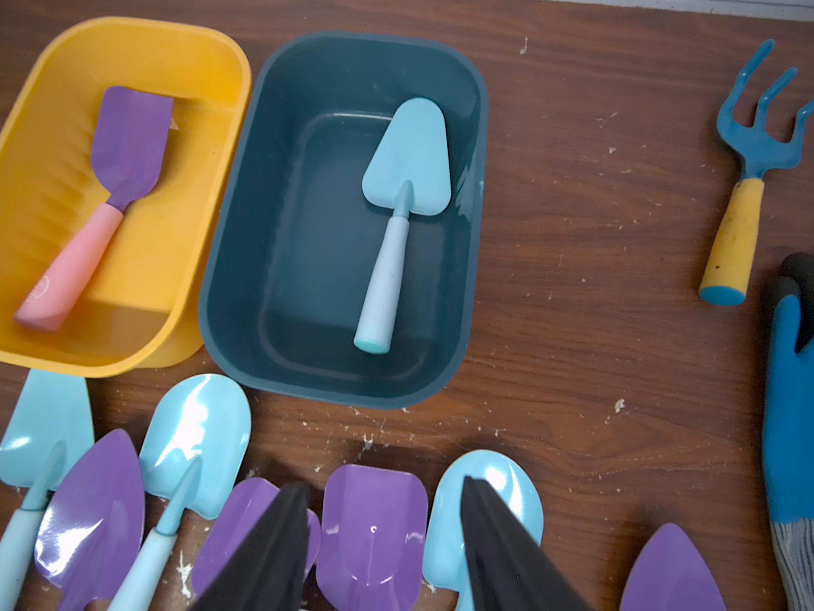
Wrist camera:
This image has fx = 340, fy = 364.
distance from fingertips to the square purple blade at pixel (371,529):
16.0 centimeters
distance from fingertips to the yellow box at pixel (2,185):
33.8 centimeters
distance from fingertips to the teal box at pixel (282,160):
26.6 centimeters
distance from fingertips to the blue three-pronged rake:
44.7 centimeters
distance from fingertips to the rounded light-blue blade at pixel (517,494):
17.7 centimeters
